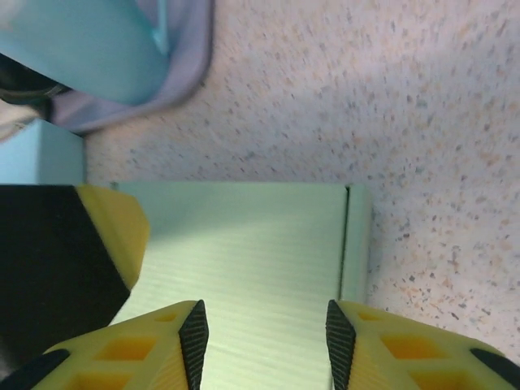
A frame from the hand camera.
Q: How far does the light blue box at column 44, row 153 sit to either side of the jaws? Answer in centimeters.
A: left 17.2 centimetres
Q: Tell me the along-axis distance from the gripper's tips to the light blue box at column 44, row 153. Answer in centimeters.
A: 16.8 centimetres
